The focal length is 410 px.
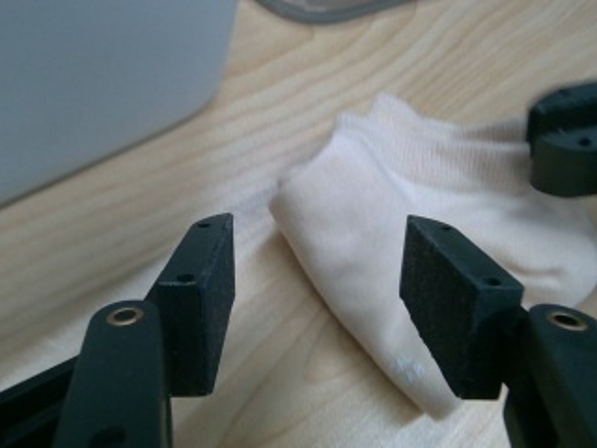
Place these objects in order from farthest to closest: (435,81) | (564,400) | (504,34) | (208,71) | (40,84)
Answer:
(504,34) > (435,81) > (208,71) > (40,84) > (564,400)

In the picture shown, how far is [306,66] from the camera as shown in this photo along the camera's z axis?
0.19 meters

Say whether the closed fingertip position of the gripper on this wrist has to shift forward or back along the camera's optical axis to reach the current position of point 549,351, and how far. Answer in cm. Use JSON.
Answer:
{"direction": "back", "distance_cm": 5.4}

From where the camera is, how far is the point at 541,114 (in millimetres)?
130

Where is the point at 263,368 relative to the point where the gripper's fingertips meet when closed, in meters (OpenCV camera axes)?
(-0.015, 0.039, 0.004)

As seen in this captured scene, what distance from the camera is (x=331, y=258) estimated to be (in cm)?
10.9

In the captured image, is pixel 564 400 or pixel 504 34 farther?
pixel 504 34

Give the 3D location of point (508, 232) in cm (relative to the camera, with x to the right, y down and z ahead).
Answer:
(7.0, 0.3, 13.9)

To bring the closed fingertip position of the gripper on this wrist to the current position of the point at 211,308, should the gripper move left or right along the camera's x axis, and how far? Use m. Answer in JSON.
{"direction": "left", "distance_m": 0.021}

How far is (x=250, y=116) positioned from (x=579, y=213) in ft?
0.42

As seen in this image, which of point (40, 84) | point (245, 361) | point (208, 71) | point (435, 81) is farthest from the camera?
point (435, 81)

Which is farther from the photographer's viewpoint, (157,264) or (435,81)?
(435,81)

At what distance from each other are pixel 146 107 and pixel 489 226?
0.12 m

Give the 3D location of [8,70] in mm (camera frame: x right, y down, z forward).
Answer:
(-62, -33, 83)

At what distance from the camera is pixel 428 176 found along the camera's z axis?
15.4 centimetres

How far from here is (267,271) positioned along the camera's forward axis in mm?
131

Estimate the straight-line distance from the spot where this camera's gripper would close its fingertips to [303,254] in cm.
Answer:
0.7

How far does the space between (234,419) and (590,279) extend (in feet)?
0.39

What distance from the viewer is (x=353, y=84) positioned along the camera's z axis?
0.19 m

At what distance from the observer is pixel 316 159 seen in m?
0.11

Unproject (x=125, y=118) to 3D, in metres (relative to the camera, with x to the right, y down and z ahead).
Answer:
(-0.054, -0.033, 0.124)

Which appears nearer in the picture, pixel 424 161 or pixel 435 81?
pixel 424 161

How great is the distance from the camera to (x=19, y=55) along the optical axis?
82mm

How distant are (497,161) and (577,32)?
21.4cm

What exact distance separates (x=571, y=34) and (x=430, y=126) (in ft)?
0.65

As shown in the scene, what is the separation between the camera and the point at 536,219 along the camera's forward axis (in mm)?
146

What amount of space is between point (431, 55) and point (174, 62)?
0.16m
